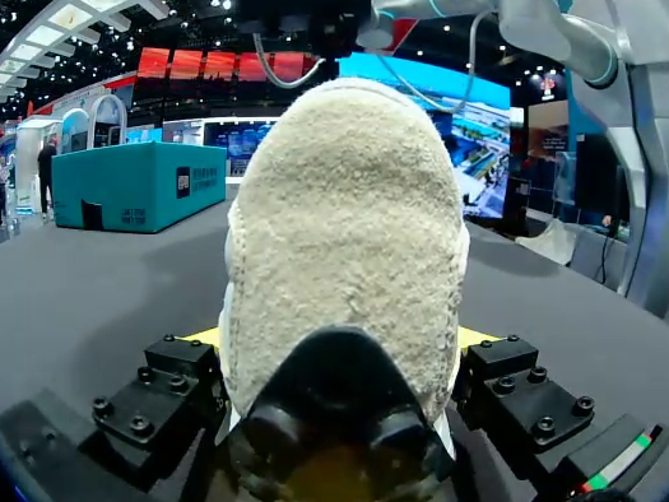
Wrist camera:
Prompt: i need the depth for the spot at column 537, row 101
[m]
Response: 3.522 metres or so.

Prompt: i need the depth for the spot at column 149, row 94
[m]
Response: 4.051 metres or so.

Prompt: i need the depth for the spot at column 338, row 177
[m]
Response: 0.071 metres or so.

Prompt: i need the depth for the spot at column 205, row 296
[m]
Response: 0.205 metres or so.

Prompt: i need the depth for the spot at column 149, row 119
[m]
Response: 4.247 metres or so.

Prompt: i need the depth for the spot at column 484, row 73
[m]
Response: 3.982 metres or so.

